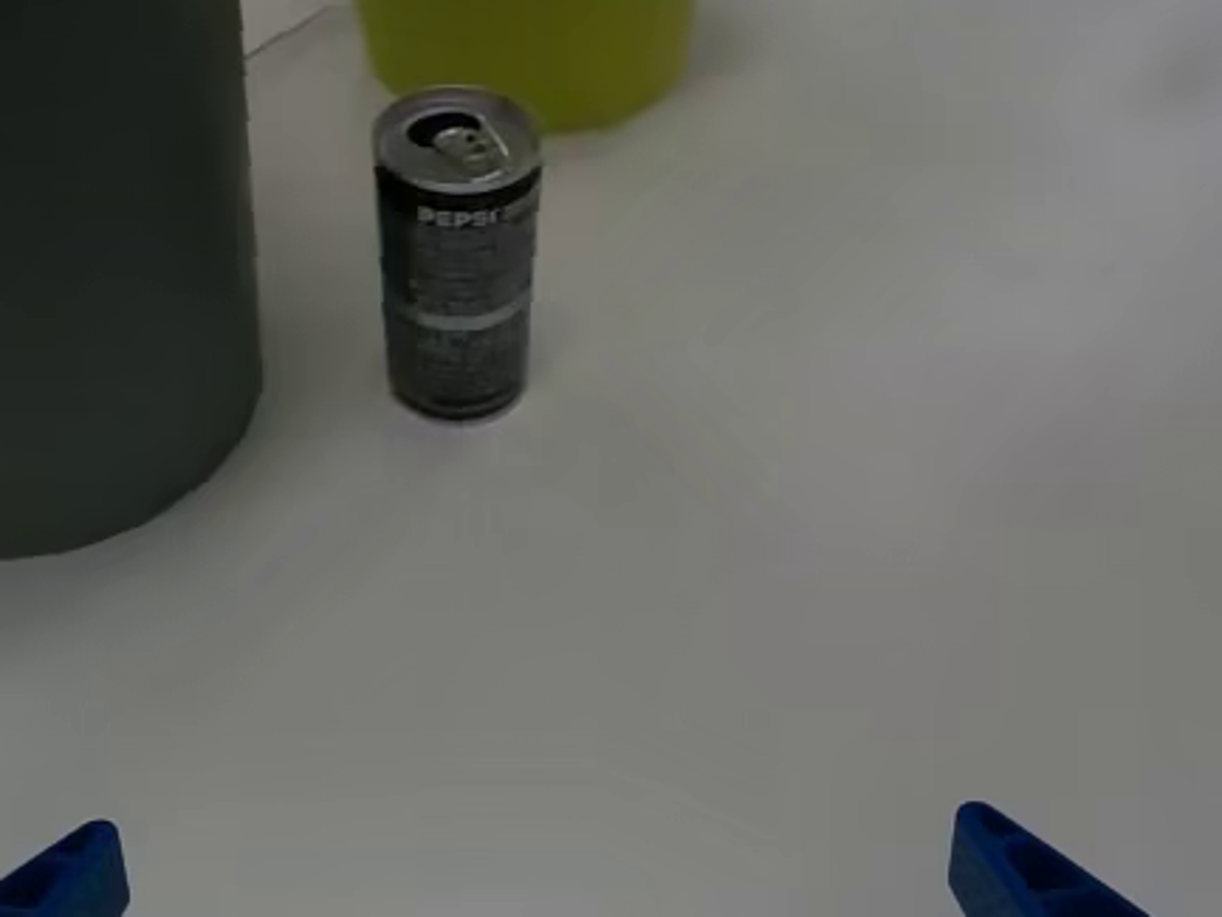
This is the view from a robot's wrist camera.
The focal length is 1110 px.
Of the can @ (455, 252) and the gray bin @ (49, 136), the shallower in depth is the gray bin.
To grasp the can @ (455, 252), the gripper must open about 50 mm.
